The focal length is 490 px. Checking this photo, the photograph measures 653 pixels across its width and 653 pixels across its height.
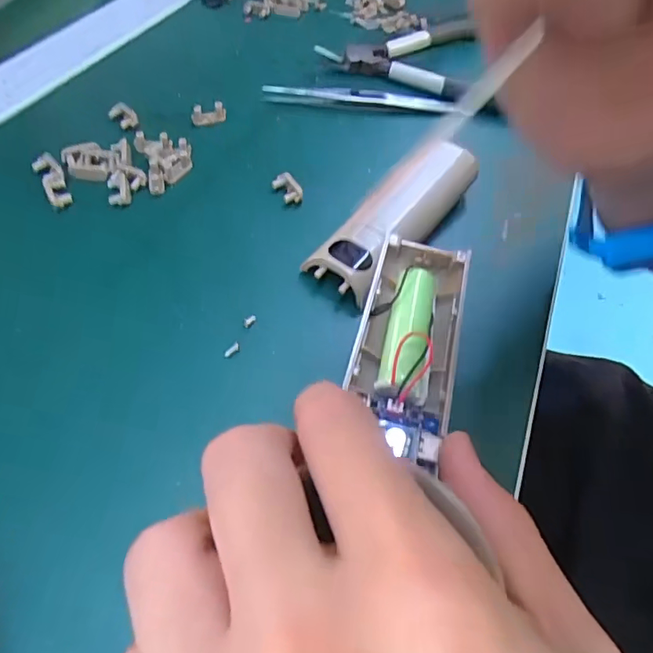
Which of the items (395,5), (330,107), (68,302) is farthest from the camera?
(395,5)

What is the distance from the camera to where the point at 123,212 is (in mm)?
233

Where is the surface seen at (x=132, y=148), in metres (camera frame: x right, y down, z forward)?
(-0.103, -0.094, 0.256)

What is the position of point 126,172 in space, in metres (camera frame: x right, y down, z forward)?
(-0.100, -0.078, 0.243)

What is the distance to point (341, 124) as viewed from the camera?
292 millimetres

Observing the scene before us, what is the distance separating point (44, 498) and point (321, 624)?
5.58 inches

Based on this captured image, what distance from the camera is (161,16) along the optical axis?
0.35m

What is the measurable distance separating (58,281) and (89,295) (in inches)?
0.64

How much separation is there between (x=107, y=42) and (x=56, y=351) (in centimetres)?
22.7

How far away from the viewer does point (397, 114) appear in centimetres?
29.9

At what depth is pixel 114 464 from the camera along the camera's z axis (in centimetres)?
19.2

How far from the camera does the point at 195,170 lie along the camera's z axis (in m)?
0.25

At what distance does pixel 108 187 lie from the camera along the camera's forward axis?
24.0 centimetres

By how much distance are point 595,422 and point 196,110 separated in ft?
1.04

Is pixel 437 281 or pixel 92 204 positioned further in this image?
pixel 92 204

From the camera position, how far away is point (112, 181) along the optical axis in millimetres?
240

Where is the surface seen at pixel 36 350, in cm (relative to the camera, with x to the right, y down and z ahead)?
(-12.1, 1.0, 20.3)

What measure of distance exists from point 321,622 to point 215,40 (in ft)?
1.19

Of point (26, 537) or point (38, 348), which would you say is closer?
point (26, 537)

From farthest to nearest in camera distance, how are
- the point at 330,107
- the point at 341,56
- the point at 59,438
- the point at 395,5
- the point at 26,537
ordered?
the point at 395,5 → the point at 341,56 → the point at 330,107 → the point at 59,438 → the point at 26,537

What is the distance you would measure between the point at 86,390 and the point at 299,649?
160 mm

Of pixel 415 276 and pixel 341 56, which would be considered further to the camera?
pixel 341 56

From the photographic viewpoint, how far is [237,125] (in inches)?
11.08
